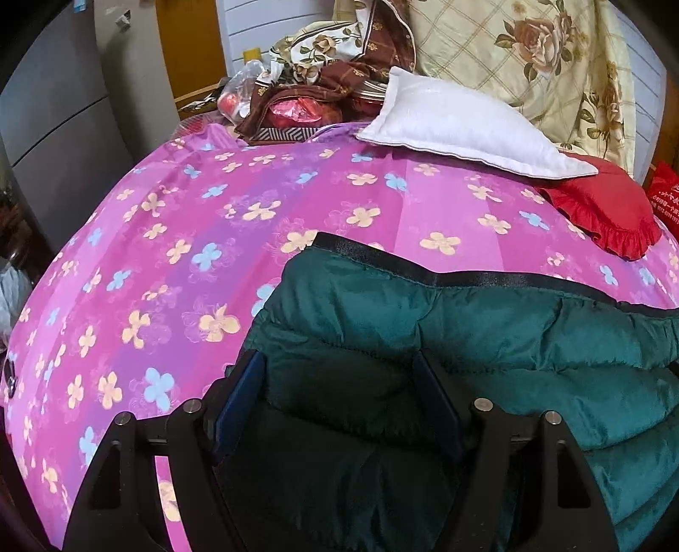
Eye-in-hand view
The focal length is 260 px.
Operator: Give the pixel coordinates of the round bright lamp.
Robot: Not in frame.
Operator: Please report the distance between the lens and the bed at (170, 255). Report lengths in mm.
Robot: 271 mm.
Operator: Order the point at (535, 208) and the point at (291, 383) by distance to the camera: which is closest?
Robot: The point at (291, 383).
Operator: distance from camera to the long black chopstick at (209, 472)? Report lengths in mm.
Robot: Not visible.
